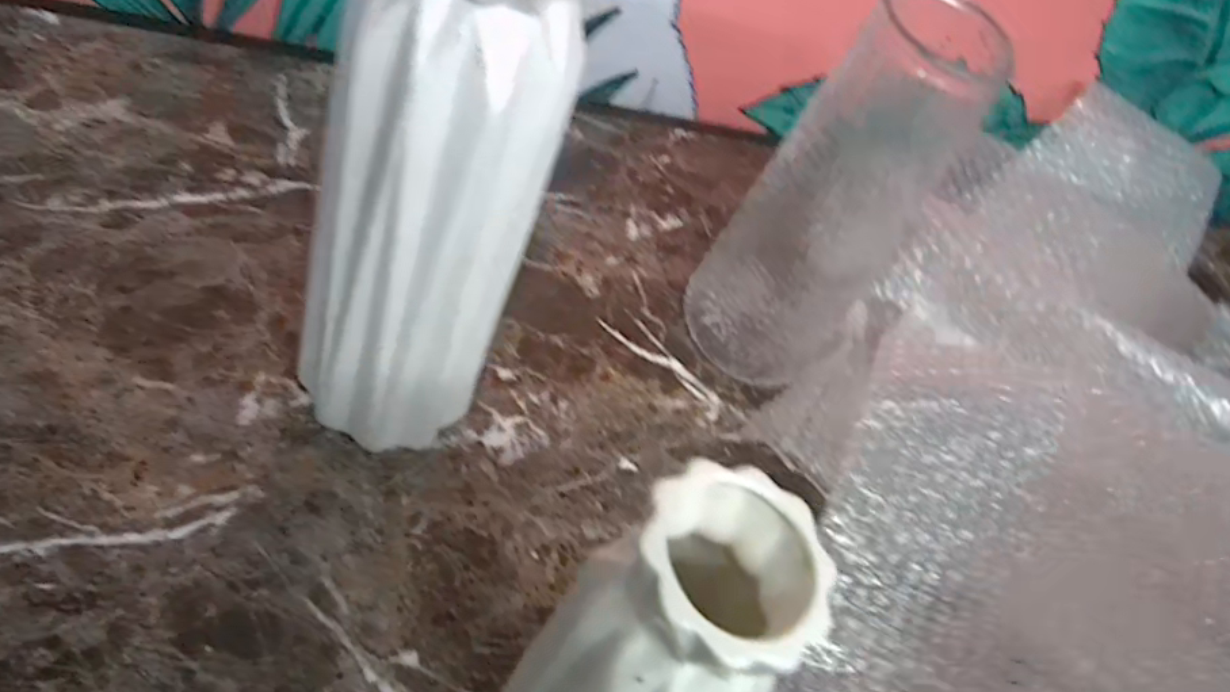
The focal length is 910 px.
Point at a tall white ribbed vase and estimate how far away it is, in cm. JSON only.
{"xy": [461, 33], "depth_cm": 26.4}
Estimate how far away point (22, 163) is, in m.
0.446
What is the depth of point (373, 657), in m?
0.365
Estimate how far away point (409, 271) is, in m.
0.328
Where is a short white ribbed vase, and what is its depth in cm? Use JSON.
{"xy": [686, 620], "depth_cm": 21.0}
